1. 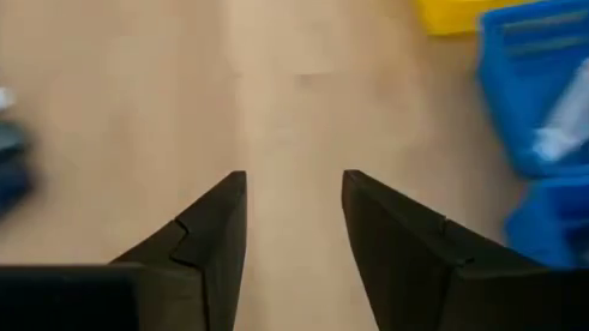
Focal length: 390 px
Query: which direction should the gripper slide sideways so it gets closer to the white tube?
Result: right
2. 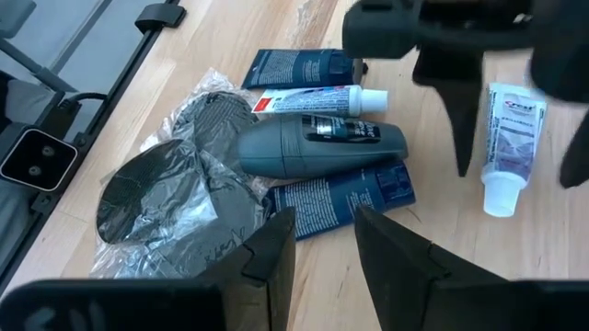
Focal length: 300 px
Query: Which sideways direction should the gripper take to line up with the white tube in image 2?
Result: right
